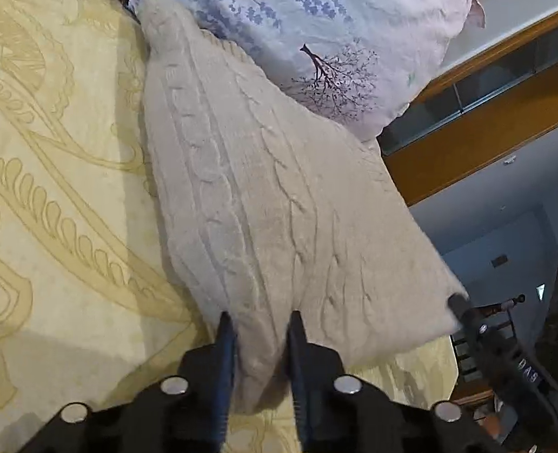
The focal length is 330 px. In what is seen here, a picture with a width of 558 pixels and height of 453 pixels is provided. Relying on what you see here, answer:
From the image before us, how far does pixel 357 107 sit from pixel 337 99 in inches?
1.30

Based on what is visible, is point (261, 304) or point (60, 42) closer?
point (261, 304)

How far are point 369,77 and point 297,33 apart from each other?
0.362 ft

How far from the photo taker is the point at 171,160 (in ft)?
0.468

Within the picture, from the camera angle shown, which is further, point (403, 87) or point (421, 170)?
point (421, 170)

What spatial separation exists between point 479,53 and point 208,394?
2.850ft

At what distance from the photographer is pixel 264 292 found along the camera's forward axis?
11.6cm

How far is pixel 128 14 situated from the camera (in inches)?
7.67

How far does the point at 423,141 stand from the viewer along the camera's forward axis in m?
1.621

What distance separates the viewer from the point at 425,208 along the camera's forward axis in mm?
1812

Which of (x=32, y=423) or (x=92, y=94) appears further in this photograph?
(x=92, y=94)

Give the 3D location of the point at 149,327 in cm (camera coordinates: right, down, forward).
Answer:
(-5.0, 3.9, 11.8)

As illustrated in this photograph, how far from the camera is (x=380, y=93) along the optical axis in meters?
0.359

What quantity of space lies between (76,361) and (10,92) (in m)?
0.119

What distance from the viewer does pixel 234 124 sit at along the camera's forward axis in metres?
0.146

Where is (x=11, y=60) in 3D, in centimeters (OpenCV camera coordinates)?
(-12.7, -8.3, 10.6)

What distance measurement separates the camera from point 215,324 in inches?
4.75
